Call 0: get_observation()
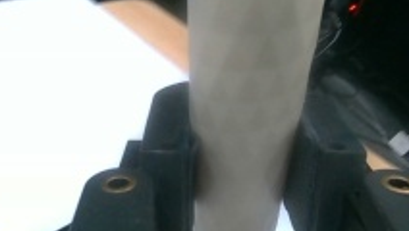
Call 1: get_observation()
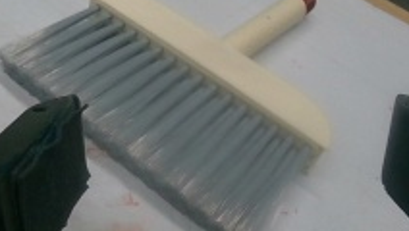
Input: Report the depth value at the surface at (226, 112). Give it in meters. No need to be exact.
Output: 0.22 m.
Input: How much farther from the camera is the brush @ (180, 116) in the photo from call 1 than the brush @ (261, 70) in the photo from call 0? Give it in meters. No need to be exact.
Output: 0.13 m.
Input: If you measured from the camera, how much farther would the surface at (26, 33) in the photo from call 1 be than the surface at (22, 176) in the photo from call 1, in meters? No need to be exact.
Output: 0.17 m.
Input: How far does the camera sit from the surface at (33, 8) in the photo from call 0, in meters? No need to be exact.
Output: 0.42 m.
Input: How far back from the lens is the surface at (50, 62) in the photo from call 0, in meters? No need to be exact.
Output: 0.36 m.
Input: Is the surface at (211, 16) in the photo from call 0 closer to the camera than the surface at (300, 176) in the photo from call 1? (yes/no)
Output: Yes.
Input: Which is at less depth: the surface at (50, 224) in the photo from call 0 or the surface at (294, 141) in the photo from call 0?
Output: The surface at (294, 141) in the photo from call 0.
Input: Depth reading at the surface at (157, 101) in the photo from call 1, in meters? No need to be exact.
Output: 0.21 m.
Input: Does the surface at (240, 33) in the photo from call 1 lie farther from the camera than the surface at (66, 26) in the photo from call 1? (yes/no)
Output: Yes.
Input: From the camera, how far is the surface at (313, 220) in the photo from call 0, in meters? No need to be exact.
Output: 0.08 m.
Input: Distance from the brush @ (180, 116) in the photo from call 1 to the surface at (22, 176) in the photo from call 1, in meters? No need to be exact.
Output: 0.14 m.
